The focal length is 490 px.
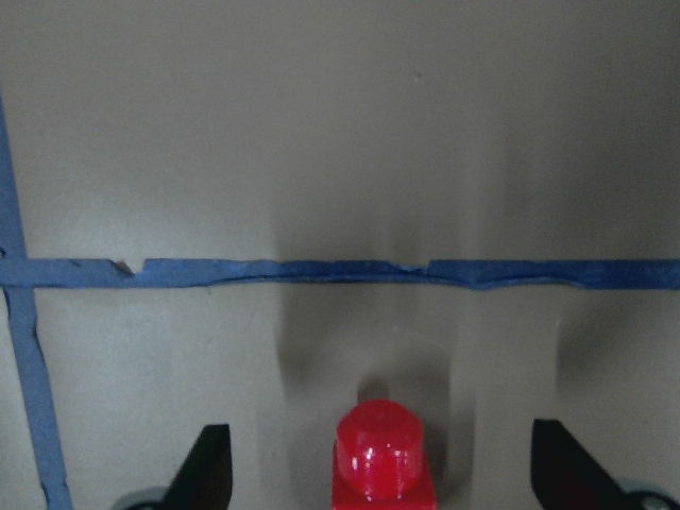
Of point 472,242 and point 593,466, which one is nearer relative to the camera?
point 593,466

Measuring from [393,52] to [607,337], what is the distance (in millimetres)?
113

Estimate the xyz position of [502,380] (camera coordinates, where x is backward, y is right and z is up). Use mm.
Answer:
(-165, 53, -42)

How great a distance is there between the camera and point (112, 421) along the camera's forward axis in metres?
0.170

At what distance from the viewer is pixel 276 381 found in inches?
6.53

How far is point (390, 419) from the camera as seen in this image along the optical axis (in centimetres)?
15.2

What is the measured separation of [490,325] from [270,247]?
0.246ft

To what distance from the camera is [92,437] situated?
0.172m

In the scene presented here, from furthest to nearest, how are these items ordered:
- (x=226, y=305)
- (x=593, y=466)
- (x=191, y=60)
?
(x=226, y=305), (x=191, y=60), (x=593, y=466)

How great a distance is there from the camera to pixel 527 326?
6.30 inches

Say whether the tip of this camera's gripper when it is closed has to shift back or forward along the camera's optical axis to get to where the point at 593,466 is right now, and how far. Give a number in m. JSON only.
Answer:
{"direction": "back", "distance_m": 0.044}

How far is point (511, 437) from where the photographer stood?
17.2 cm

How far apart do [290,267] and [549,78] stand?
0.093 meters

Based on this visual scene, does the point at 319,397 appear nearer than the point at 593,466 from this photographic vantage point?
No

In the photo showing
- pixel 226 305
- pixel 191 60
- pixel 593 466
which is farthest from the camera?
pixel 226 305

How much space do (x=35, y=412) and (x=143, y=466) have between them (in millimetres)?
41

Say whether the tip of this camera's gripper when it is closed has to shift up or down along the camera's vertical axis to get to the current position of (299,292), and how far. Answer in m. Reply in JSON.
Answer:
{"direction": "up", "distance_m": 0.046}

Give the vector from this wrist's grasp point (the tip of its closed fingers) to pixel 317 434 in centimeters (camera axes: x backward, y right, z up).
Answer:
(-1.2, -2.0, -0.5)

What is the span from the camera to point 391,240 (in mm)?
152

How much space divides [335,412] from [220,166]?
0.090 m

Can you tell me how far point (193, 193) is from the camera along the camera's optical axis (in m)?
0.148

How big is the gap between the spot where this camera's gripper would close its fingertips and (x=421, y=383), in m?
0.022

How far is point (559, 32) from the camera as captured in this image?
13.5cm

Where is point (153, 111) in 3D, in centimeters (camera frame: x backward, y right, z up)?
(-14.2, -5.4, 4.1)

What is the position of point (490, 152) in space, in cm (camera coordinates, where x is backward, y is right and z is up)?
(-14.4, 4.3, 3.0)

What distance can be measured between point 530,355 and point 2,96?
0.587 ft
